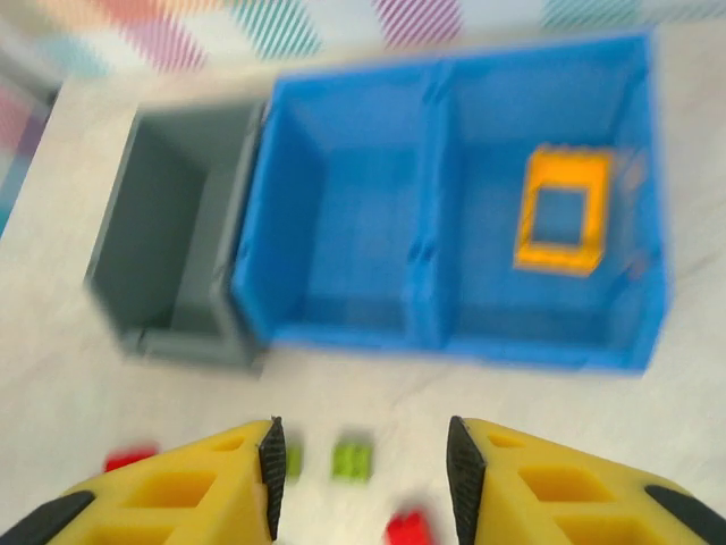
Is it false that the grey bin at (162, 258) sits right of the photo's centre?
Yes

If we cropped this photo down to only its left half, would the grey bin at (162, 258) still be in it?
Yes

